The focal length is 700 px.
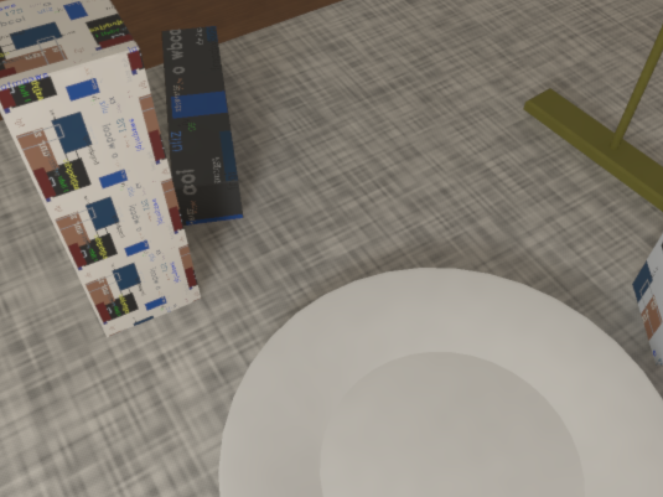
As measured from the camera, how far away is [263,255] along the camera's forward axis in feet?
1.632

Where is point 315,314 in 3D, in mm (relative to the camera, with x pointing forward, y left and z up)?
(446, 10, -42)

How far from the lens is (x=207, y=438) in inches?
16.25

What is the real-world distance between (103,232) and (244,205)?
0.507 feet

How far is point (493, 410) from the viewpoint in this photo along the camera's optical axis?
421 mm

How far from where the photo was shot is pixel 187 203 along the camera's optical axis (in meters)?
0.496

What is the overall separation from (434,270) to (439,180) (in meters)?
0.105

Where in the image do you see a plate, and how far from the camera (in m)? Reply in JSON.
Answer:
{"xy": [455, 471], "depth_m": 0.397}

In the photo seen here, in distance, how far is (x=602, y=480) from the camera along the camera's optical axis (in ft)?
1.285

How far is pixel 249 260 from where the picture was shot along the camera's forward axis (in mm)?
495

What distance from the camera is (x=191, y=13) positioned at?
1734 millimetres

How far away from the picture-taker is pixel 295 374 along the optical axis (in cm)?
42.5

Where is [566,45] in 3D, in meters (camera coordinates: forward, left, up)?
(0.653, -0.217, 0.187)
